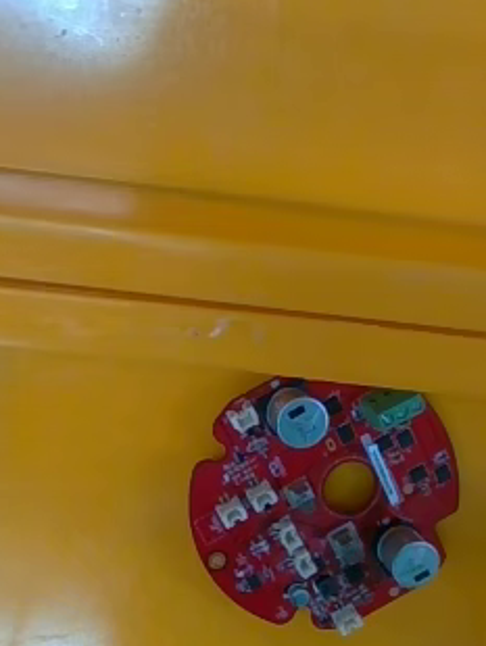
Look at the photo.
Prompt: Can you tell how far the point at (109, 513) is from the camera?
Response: Close to 10.8 inches.

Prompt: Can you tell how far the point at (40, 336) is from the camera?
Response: Close to 7.7 inches.

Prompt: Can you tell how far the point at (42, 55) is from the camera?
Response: Close to 9.5 inches.

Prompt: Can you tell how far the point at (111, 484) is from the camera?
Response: Close to 10.7 inches.

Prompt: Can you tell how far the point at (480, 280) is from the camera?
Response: Close to 7.8 inches.

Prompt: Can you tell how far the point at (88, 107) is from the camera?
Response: Close to 9.7 inches.

